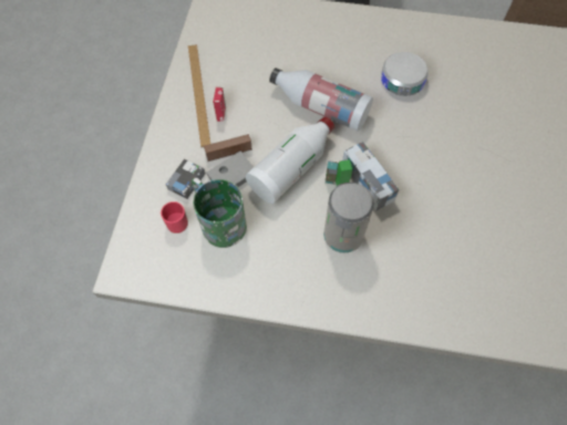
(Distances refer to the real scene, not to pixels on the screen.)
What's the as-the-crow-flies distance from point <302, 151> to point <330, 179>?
72mm
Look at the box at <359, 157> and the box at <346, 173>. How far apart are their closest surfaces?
13mm
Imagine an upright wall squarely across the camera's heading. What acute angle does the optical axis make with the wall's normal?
63 degrees
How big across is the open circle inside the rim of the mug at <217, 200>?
72mm
